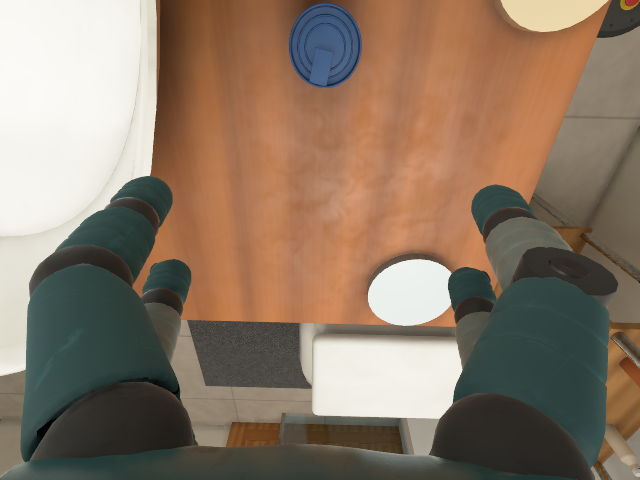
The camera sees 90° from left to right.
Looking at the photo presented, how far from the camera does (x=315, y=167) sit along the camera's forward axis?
1.212ft

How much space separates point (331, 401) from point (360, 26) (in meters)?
1.14

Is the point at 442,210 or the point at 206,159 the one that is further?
the point at 442,210

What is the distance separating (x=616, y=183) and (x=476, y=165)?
4.269 ft

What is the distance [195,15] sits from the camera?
294 mm

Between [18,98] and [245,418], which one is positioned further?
[245,418]

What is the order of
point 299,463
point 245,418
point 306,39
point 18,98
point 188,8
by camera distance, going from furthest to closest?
point 245,418
point 18,98
point 188,8
point 306,39
point 299,463

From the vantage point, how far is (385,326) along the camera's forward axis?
1060 mm

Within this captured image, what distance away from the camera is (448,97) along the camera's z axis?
1.075ft

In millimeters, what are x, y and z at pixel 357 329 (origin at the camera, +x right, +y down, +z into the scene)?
(125, 298, 1058)

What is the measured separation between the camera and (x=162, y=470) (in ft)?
0.11

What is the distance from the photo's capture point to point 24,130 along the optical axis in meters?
0.34

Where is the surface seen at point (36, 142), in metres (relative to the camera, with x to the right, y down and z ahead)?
(-0.310, -0.107, 0.348)

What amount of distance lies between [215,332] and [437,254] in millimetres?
1552

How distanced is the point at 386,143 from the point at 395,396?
1.02 metres

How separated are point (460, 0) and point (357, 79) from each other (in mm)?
109

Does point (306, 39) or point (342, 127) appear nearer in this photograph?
point (306, 39)

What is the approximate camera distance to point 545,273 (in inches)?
2.66

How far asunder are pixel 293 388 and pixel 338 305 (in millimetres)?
1760

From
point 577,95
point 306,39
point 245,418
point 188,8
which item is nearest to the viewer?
point 306,39

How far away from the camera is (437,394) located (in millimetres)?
1104

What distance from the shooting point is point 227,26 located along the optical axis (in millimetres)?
298

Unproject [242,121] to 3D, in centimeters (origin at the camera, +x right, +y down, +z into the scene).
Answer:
(-8.4, -12.8, 34.4)
